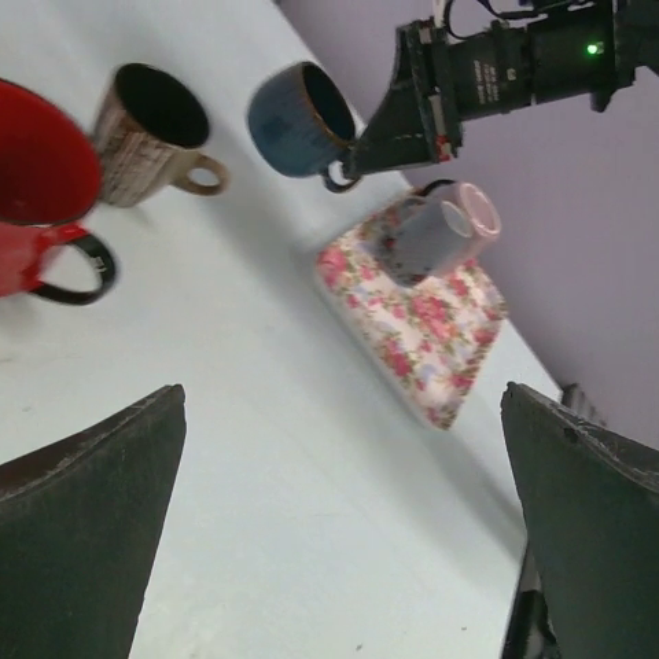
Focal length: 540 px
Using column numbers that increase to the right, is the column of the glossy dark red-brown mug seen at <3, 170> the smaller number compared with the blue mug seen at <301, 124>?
Yes.
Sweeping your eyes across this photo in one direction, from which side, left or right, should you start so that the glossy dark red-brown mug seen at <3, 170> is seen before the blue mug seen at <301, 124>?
Left.
